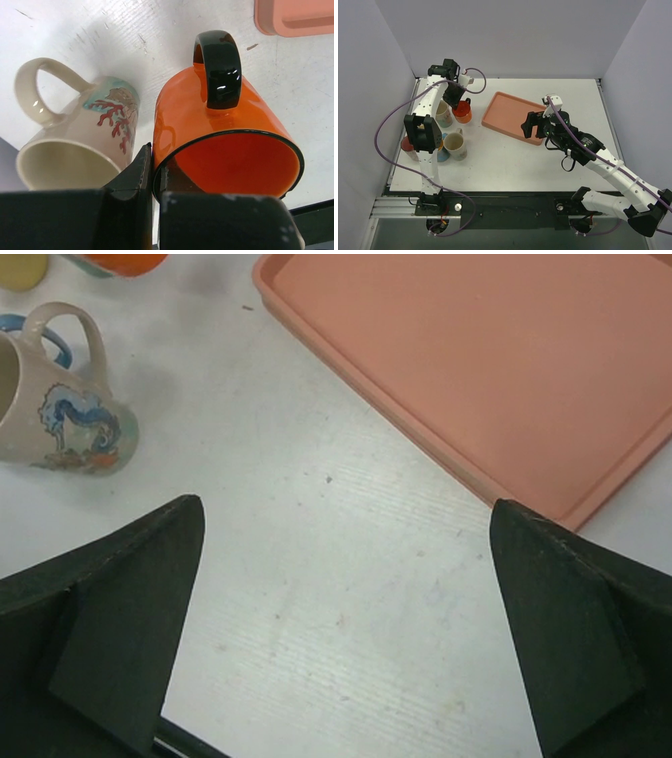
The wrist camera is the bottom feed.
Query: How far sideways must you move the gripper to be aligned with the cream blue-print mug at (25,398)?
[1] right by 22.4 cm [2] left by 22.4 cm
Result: [2] left by 22.4 cm
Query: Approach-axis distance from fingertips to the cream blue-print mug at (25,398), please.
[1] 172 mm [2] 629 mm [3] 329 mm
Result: [1] 172 mm
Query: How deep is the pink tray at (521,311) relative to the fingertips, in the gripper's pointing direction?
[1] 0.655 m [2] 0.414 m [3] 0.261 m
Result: [3] 0.261 m
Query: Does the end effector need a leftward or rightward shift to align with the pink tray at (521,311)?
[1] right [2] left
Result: [1] right
